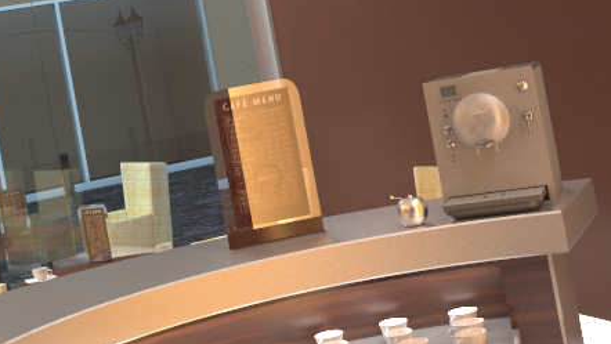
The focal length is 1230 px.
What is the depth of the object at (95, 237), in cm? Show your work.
Opposite edges: (91, 205), (99, 262)
Actual size ≈ 29.3 cm
Size in the image = √((99 - 91)² + (262 - 205)²) = 58 px
Distance = focal length · actual size / size in the image = 1230 · 29.3 / 58 = 621.4 cm
